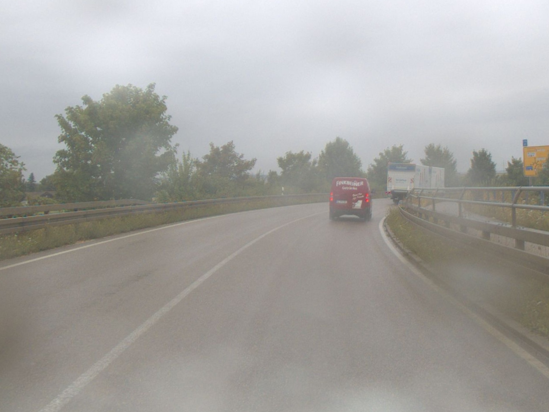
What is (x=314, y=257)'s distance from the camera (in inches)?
611

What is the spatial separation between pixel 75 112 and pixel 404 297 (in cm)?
2595

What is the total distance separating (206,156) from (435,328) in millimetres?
44676

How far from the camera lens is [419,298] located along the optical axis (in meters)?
9.94

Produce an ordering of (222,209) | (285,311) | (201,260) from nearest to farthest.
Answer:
(285,311) < (201,260) < (222,209)

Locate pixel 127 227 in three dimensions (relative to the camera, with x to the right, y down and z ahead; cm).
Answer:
(-445, 63, 2135)

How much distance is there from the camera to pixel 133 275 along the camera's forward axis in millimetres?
11685

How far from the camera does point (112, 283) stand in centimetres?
1074

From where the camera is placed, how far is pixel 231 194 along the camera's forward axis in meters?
47.0

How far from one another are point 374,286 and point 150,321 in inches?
169

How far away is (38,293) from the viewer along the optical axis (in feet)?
32.6

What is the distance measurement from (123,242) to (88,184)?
49.3 feet

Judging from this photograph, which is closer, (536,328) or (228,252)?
(536,328)

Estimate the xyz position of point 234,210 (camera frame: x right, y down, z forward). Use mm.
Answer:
(-2133, 214, 37200)

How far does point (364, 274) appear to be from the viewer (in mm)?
12647

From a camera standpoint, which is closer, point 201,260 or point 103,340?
point 103,340

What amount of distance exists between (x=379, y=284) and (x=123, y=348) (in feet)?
18.1

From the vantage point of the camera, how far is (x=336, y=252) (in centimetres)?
1666

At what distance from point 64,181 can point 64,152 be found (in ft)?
4.69

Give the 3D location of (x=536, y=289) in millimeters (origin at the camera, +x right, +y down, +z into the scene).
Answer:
(3450, 1044, 9100)

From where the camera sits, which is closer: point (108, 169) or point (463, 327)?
point (463, 327)

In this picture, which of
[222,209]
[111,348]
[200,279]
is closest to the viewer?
[111,348]

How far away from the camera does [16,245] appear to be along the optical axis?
14.1m
